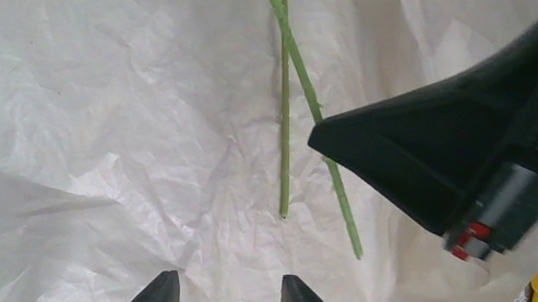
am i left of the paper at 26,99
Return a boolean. False
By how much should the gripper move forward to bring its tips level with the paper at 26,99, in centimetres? 10 centimetres.
